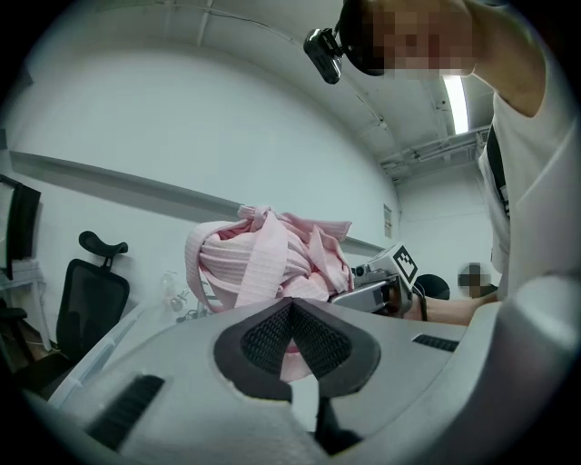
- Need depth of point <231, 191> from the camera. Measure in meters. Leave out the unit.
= 0.763
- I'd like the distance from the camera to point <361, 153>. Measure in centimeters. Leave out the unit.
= 173.4
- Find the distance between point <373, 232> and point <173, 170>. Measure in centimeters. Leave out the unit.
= 207.1
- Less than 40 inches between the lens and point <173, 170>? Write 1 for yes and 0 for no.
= 1
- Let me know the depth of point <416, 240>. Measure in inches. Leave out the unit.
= 78.2
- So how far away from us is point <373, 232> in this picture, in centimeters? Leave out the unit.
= 165.8
